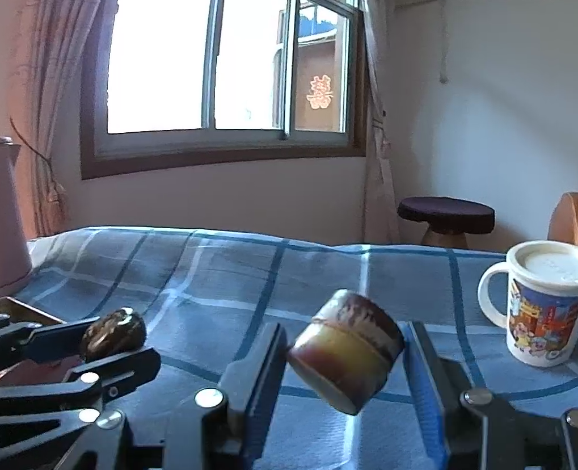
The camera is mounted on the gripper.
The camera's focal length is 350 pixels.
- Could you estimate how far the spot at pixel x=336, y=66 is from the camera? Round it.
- 2.2 metres.
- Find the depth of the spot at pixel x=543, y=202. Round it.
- 1.8 metres.
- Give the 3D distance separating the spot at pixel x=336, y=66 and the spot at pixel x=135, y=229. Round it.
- 2.2 metres.
